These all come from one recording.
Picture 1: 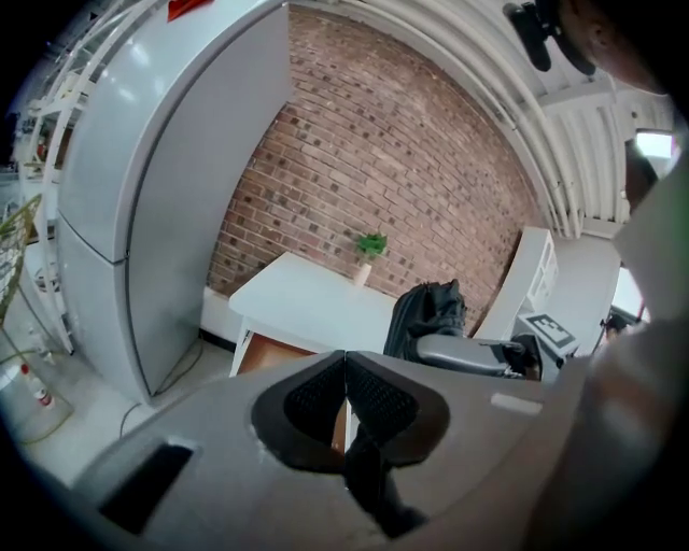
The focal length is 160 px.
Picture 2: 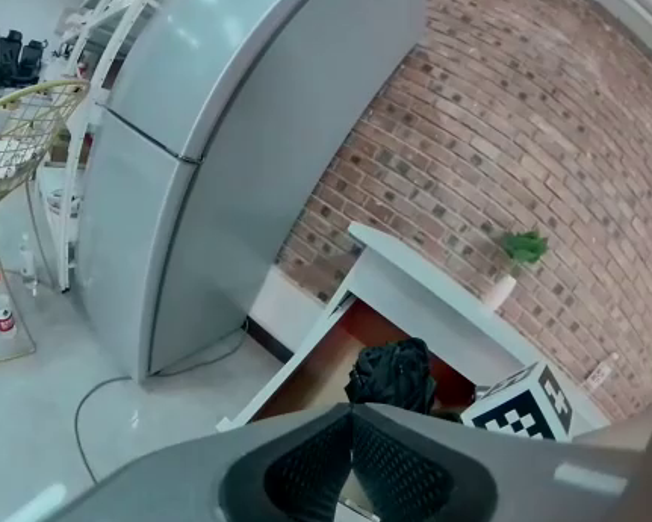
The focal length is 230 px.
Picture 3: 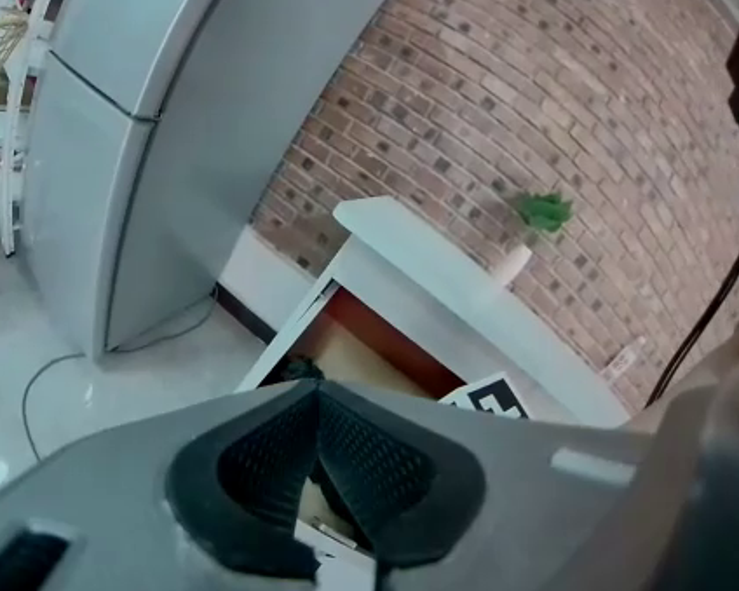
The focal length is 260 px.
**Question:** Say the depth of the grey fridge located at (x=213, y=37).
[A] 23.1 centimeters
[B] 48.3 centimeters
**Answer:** [A] 23.1 centimeters

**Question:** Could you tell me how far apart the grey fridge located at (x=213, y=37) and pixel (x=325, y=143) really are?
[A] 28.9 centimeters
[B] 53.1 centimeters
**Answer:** [B] 53.1 centimeters

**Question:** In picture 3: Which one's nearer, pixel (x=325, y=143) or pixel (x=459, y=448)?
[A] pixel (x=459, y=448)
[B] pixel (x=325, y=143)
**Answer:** [A] pixel (x=459, y=448)

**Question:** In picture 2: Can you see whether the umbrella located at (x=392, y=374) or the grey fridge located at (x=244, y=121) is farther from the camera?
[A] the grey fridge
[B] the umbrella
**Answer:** [A] the grey fridge

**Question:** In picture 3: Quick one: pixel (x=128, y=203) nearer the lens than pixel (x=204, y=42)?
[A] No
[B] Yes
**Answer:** [A] No

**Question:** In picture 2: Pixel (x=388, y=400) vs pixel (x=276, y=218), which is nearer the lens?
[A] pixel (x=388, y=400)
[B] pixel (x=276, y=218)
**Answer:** [A] pixel (x=388, y=400)

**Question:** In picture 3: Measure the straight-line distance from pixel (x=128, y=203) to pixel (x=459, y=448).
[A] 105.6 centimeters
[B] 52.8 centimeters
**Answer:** [B] 52.8 centimeters

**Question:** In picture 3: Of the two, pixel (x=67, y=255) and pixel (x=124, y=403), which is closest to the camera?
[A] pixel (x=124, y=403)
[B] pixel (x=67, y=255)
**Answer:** [B] pixel (x=67, y=255)

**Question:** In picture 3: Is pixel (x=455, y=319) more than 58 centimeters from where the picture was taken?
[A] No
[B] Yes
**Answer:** [A] No

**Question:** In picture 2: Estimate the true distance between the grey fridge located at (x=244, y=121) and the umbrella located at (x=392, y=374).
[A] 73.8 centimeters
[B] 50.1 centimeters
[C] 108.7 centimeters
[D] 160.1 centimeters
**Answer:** [B] 50.1 centimeters

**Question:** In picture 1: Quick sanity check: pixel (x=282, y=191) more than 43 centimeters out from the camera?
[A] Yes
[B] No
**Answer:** [A] Yes

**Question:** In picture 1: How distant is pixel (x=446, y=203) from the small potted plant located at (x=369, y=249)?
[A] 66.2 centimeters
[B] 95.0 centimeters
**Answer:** [A] 66.2 centimeters

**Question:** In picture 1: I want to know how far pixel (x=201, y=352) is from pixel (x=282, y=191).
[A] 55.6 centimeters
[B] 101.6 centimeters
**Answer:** [B] 101.6 centimeters

